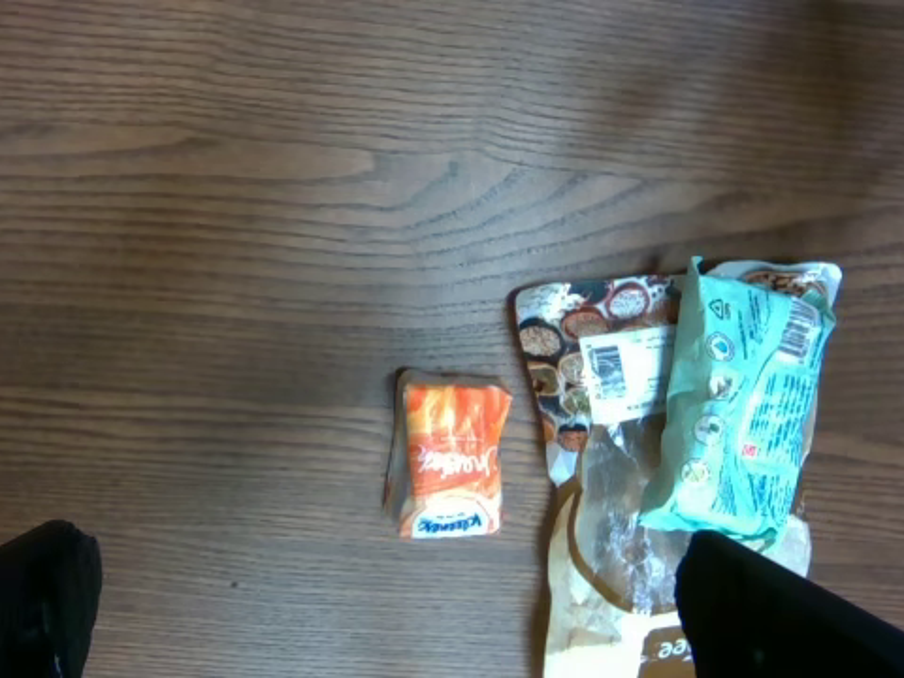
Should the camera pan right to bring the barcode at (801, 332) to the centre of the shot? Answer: Yes
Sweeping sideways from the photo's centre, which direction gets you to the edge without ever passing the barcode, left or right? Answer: Left
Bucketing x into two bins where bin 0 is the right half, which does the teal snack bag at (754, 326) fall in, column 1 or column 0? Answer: Column 0
